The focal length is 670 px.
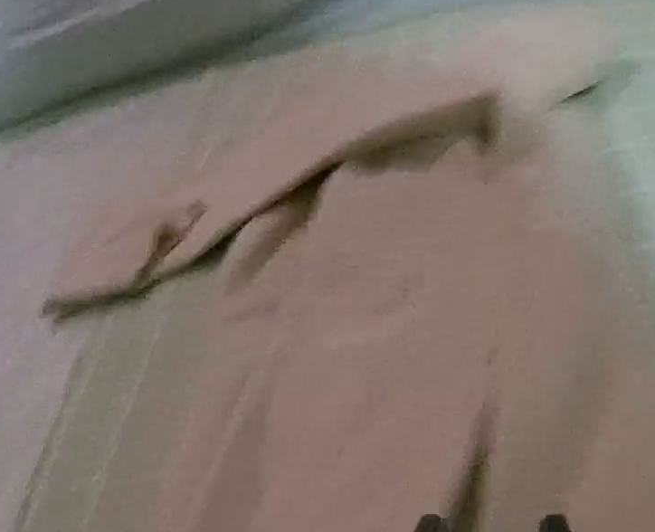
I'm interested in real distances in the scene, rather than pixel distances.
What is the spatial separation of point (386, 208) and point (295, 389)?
0.118 m

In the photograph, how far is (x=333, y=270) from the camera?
33.7 cm

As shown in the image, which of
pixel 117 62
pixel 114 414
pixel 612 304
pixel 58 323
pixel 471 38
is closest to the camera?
pixel 612 304

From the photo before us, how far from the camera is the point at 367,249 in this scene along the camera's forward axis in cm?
33.8

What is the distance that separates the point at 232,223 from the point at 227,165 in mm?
87

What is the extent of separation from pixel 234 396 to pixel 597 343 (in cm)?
16.0

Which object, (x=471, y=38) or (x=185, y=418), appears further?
(x=471, y=38)

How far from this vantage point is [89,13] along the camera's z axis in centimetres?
61.0

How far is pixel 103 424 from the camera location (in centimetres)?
32.3

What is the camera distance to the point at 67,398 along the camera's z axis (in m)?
0.351

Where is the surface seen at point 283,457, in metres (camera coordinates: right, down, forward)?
(-0.019, 0.075, 0.261)

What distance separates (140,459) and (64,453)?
5.5 centimetres

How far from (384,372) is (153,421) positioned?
0.117 m

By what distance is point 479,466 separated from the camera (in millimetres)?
223

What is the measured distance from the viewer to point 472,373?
25.7 cm

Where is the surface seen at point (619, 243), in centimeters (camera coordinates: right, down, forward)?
(13.0, -1.2, 28.4)

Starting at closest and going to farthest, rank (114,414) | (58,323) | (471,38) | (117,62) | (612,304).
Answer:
(612,304) < (114,414) < (58,323) < (471,38) < (117,62)

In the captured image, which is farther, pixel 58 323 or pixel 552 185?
pixel 58 323

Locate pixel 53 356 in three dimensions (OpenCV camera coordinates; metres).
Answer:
(-0.170, 0.049, 0.387)

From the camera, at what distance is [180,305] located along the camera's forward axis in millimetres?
372

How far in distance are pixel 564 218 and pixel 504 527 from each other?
6.42 inches

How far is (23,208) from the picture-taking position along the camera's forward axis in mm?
576

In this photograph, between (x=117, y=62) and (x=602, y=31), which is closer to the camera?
(x=602, y=31)
